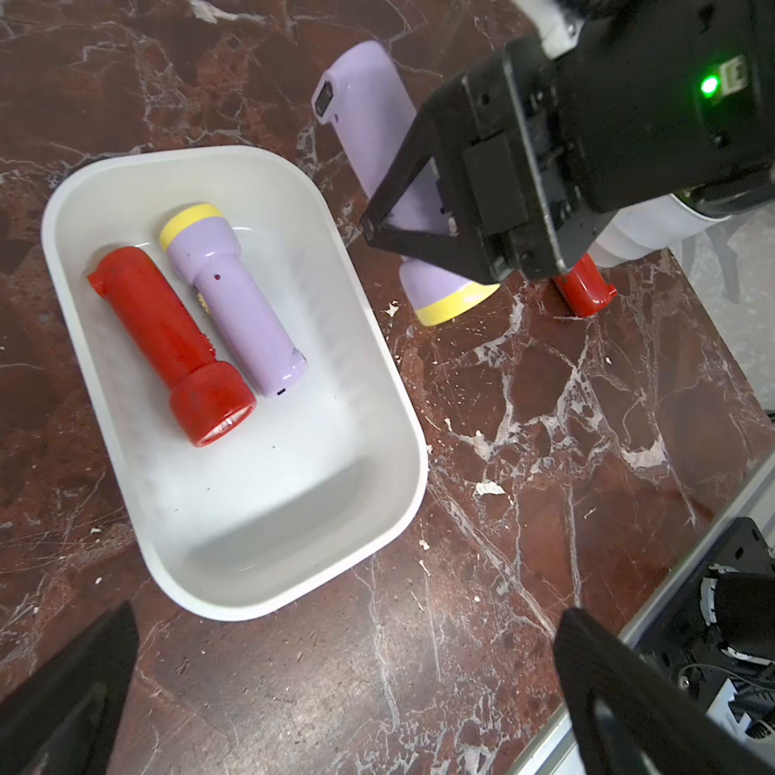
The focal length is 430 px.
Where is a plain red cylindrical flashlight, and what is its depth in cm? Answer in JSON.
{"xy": [211, 396], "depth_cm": 25.0}
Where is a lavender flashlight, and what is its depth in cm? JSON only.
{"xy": [202, 248], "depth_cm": 27.3}
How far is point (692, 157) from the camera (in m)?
0.122
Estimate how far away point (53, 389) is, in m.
0.263
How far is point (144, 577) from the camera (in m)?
0.254
